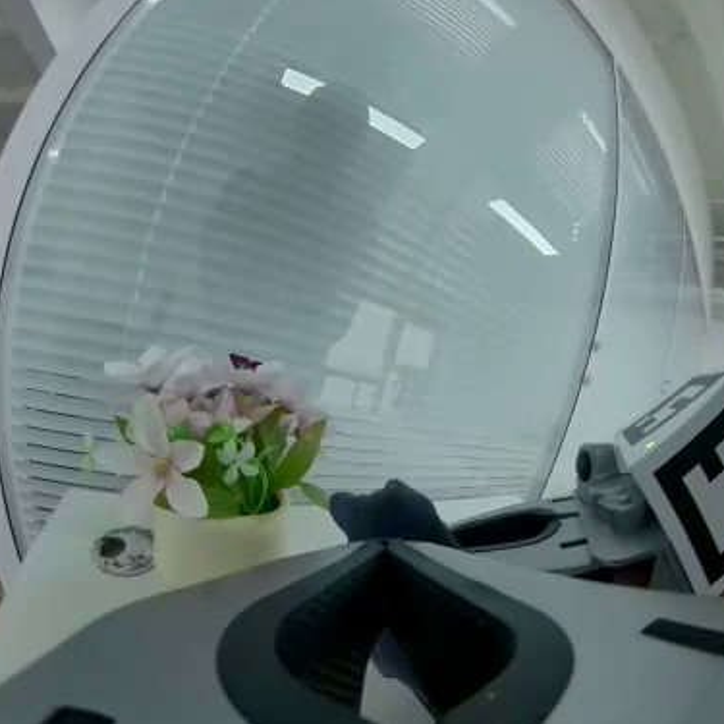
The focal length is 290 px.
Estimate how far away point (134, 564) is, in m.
0.188
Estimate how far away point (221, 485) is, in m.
0.201
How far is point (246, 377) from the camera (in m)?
0.216
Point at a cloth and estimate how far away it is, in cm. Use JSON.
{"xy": [394, 508], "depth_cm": 13.5}
